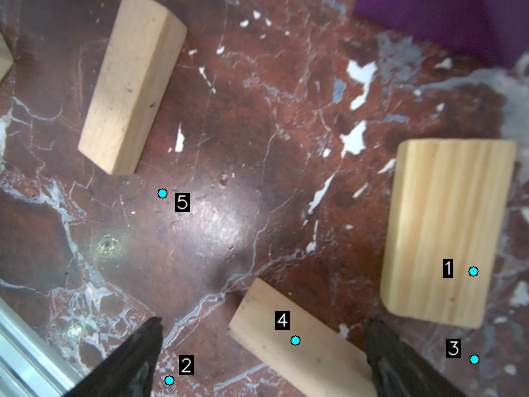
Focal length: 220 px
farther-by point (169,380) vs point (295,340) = 39 millimeters.
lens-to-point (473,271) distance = 76 millimeters.
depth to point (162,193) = 121 millimeters.
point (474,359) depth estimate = 92 millimeters.
